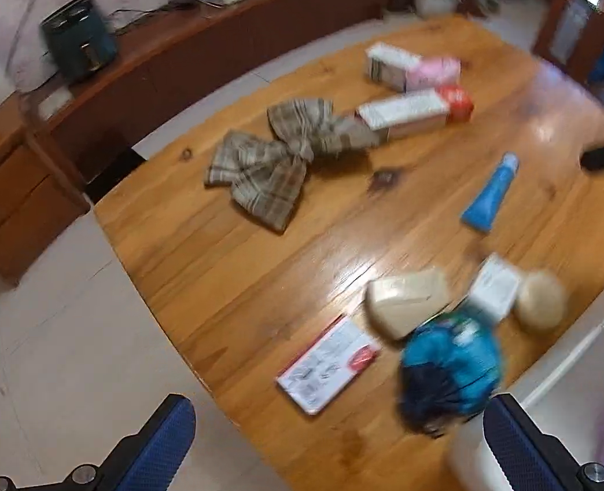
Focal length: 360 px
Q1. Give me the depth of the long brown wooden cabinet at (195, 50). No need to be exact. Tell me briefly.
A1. Depth: 111 cm.

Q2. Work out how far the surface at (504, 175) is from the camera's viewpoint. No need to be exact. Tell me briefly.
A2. 29 cm.

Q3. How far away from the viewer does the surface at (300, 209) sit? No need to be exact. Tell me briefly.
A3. Looks like 30 cm.

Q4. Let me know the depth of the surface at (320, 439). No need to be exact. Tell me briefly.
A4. The surface at (320, 439) sits about 21 cm away.

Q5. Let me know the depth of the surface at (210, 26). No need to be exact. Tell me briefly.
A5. 107 cm or so.

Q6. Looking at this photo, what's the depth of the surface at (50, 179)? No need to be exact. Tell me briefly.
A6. I'd say 93 cm.

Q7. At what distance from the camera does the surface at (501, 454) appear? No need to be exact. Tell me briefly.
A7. The depth is 8 cm.

